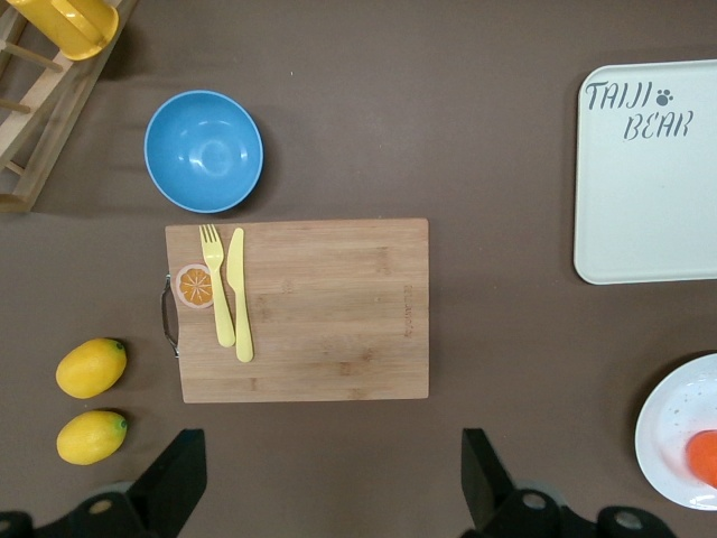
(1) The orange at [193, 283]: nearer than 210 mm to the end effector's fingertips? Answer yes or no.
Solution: no
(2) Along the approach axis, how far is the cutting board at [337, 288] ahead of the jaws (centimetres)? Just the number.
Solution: 39.4
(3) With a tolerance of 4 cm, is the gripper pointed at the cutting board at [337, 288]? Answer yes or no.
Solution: yes
